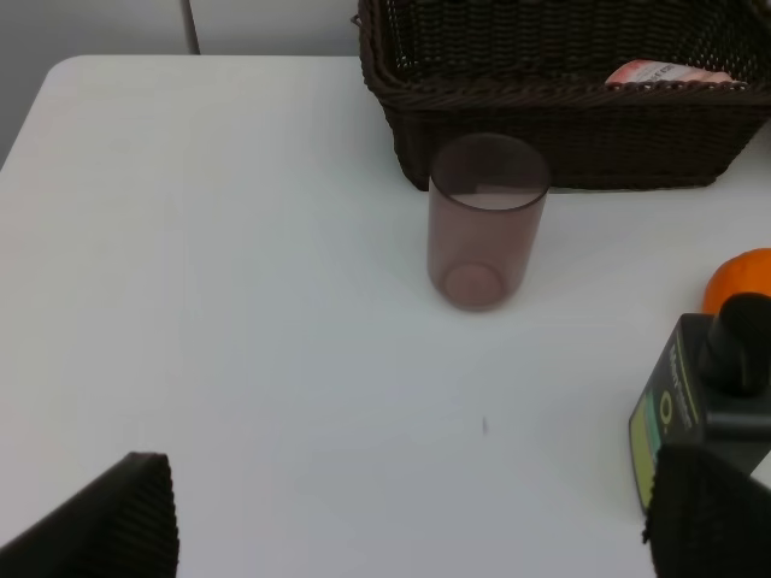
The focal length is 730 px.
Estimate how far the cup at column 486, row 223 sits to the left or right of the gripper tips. 5.0 centimeters to the right.
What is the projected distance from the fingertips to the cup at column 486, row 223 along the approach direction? 28.0 centimeters.
